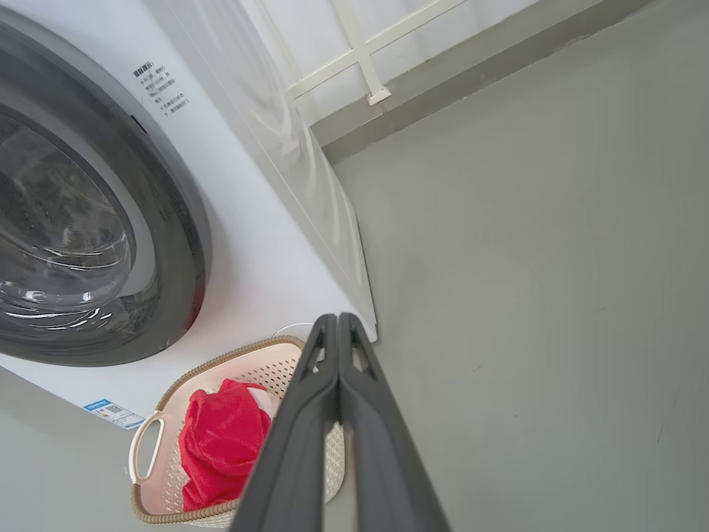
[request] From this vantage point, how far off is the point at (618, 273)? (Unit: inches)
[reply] 20.3
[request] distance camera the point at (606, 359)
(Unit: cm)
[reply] 44.7
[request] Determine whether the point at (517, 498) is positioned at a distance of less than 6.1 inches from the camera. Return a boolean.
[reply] false
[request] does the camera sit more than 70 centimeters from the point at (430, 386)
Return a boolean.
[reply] false
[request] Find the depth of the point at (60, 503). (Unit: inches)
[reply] 26.9
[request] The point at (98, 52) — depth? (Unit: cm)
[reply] 30.7
